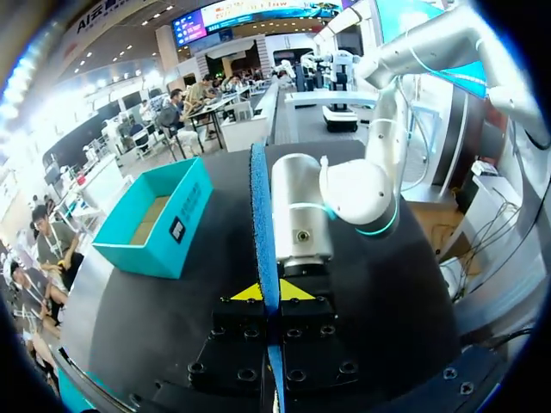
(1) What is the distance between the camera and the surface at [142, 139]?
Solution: ~129.6 in
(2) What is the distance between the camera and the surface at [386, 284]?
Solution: ~12.0 in
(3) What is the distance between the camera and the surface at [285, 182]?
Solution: ~11.6 in
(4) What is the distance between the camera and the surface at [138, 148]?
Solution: ~136.5 in
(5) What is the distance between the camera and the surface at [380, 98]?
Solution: ~12.8 in
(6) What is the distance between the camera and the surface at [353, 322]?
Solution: ~10.6 in
